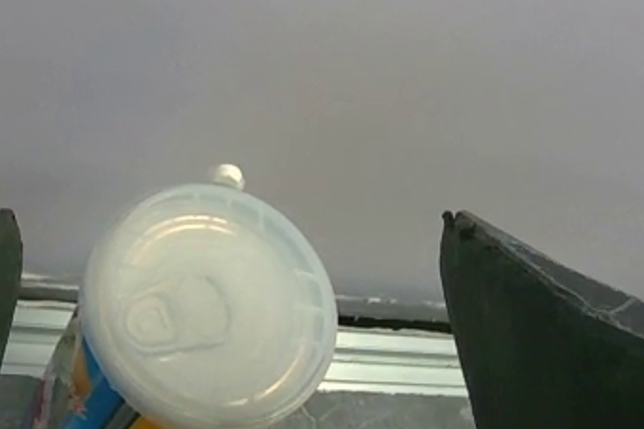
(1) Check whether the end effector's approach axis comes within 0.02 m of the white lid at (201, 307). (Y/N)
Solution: N
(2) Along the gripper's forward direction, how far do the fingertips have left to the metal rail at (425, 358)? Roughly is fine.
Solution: ~0.10 m
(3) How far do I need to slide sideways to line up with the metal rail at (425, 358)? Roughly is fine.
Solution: Right by 0.11 m
